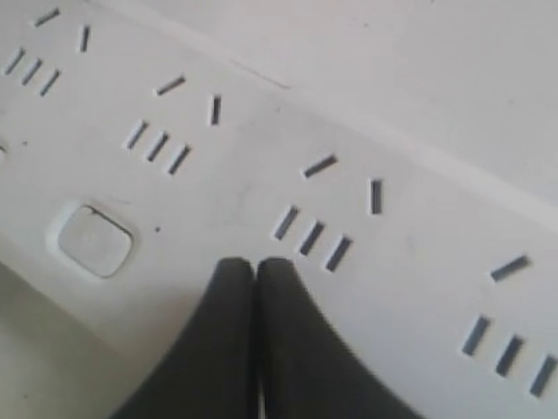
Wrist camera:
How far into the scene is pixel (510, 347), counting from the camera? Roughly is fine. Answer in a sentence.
That's 119 millimetres.
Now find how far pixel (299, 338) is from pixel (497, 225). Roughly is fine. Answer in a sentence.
I get 51 millimetres.
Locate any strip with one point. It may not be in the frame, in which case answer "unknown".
(216, 109)
